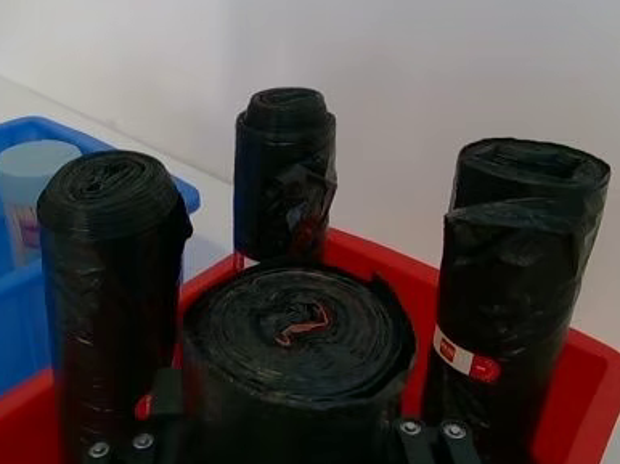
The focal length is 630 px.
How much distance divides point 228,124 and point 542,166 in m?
0.335

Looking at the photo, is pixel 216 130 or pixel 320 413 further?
pixel 216 130

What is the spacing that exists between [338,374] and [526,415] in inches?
5.87

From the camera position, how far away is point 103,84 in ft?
1.926

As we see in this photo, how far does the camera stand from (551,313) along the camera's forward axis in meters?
0.217

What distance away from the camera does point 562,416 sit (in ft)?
0.912

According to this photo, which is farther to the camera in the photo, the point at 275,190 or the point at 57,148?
the point at 57,148

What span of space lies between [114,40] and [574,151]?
452 millimetres

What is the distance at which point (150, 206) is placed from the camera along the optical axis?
0.558 ft

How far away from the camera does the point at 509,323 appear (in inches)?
8.59

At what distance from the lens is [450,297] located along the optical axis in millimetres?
227

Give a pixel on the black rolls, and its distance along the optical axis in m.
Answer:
(293, 390), 0.114 m

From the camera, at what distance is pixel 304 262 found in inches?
5.71

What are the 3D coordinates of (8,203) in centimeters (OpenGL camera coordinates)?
(-17.5, 1.7, -35.3)

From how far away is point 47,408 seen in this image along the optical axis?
23.3 cm

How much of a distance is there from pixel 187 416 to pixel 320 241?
0.141m

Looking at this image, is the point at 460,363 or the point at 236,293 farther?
the point at 460,363

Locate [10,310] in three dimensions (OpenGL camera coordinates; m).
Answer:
(-0.140, -0.037, -0.288)
